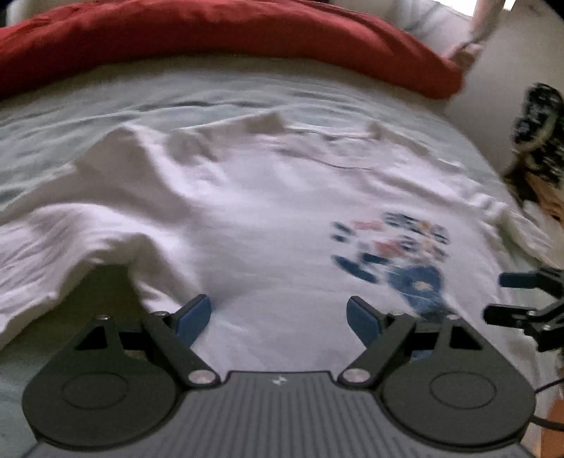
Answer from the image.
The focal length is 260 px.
point (x=339, y=143) z-depth (cm): 27.6
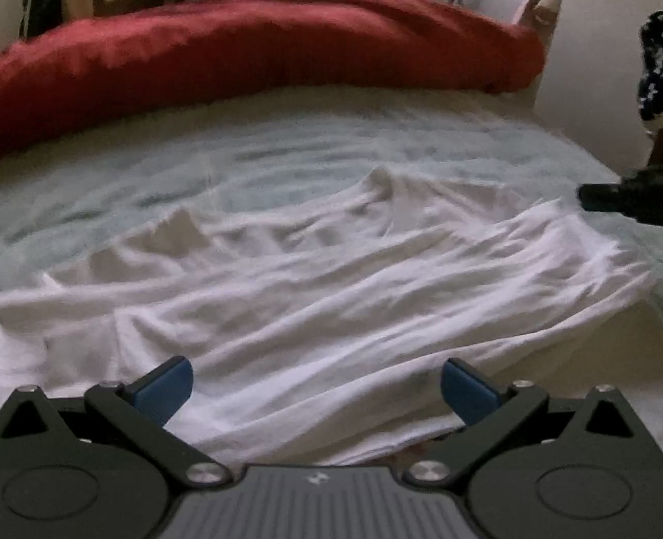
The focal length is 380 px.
point (x=516, y=32) z-depth (cm): 58.7
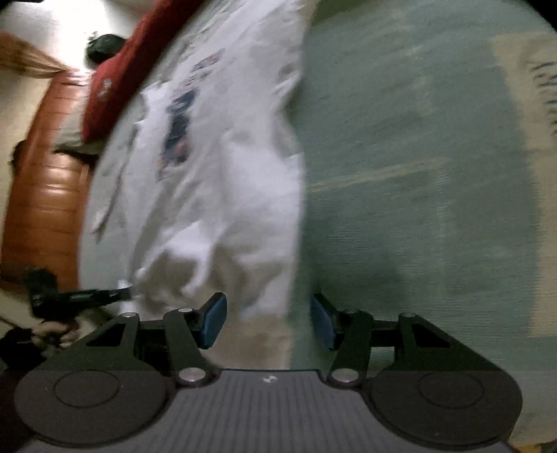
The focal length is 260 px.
point (x=76, y=174) z-depth (cm): 115.4
